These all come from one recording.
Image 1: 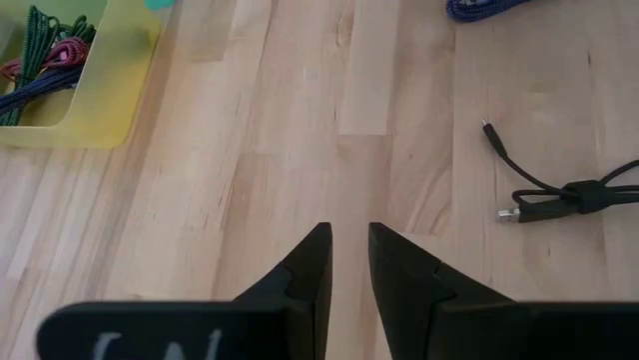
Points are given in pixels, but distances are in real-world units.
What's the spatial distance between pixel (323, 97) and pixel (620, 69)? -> 22.2 cm.
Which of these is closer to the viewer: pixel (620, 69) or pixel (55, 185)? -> Pixel (620, 69).
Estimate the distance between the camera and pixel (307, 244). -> 8.7 cm.
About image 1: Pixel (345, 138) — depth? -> 27.6 cm.
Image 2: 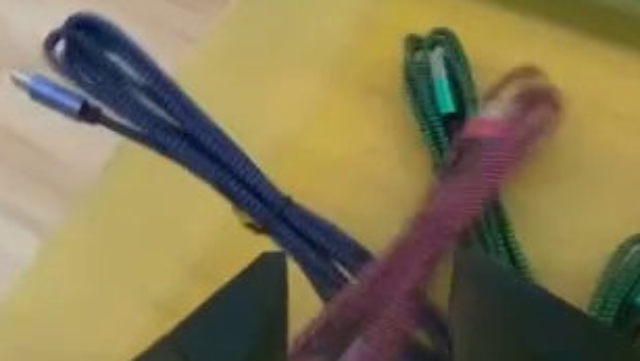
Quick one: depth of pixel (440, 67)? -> 25.7 cm.
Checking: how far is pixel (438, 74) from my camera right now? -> 25.6 cm.
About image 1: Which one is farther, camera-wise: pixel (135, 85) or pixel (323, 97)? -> Pixel (135, 85).
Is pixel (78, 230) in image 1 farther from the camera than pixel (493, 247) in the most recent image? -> Yes.
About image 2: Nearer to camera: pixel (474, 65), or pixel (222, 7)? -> Pixel (474, 65).
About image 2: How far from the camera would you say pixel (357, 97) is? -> 28.3 cm.
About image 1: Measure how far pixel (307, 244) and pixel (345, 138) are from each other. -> 19.8 cm.
